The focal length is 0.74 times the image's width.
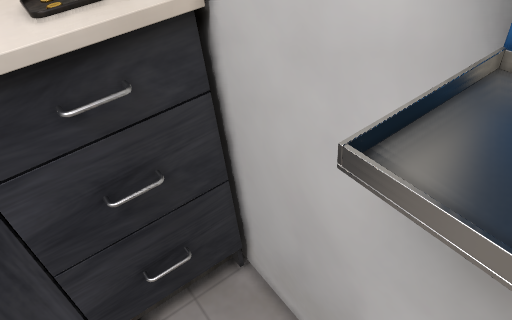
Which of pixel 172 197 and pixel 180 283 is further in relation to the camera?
pixel 180 283

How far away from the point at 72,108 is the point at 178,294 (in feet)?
2.53

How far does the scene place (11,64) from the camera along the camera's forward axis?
56.1cm

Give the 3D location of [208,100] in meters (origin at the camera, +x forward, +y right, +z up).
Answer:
(0.835, -0.104, 0.130)

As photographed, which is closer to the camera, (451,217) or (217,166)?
(451,217)

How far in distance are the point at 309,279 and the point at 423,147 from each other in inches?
29.10

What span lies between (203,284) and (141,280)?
11.71 inches

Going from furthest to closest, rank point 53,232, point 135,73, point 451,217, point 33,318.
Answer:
point 33,318 > point 53,232 > point 135,73 > point 451,217

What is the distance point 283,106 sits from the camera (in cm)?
64.9

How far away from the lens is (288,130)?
67.2cm

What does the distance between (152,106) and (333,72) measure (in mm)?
402

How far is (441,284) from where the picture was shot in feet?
1.70

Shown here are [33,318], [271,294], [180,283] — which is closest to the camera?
[33,318]

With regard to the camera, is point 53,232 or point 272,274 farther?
point 272,274

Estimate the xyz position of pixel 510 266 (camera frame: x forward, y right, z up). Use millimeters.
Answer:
(160, 106, -45)

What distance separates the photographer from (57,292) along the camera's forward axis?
2.805 feet

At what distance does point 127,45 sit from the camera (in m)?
0.67

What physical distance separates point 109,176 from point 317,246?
1.482ft

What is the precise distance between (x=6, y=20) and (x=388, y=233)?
2.358ft

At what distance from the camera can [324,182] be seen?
2.135 feet

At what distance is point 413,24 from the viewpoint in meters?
0.37

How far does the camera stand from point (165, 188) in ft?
2.92

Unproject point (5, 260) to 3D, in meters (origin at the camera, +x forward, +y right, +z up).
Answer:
(0.741, -0.485, -0.195)
